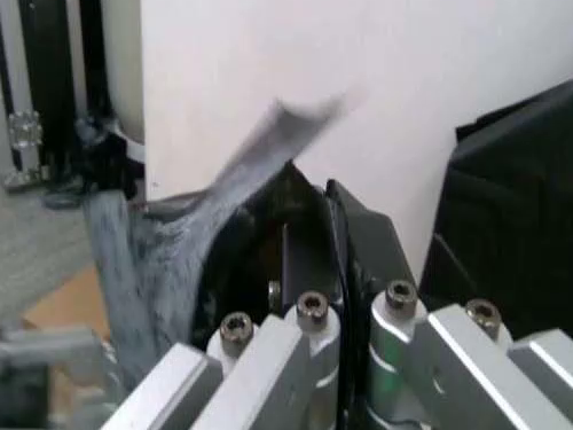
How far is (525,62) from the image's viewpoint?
373 millimetres

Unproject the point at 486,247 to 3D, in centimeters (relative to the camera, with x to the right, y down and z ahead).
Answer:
(21.6, 2.6, 40.0)

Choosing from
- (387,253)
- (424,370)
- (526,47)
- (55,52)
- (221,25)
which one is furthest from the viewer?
(55,52)

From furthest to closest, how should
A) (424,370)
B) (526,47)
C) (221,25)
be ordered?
(221,25) > (526,47) > (424,370)

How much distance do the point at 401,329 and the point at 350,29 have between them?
0.440 m

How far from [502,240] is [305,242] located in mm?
355

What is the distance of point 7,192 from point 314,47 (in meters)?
1.010

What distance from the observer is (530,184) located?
0.366 m

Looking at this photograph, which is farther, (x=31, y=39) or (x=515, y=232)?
(x=31, y=39)

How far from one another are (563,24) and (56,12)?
44.42 inches

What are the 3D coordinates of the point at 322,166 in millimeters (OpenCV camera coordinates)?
(53, -53, 547)

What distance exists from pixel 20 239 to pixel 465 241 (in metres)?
1.008

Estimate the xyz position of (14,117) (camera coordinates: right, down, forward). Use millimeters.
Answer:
(-733, -197, 1000)

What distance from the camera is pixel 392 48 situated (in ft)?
1.475

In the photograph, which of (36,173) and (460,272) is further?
(36,173)

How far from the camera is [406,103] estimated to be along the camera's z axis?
455mm

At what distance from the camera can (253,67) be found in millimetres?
582

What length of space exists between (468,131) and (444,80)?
0.051m

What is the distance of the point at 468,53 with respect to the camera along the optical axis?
402mm

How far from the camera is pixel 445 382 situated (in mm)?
76

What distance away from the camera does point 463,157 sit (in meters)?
0.391

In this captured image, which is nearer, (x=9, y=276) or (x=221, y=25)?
(x=221, y=25)

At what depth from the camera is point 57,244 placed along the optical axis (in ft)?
3.064
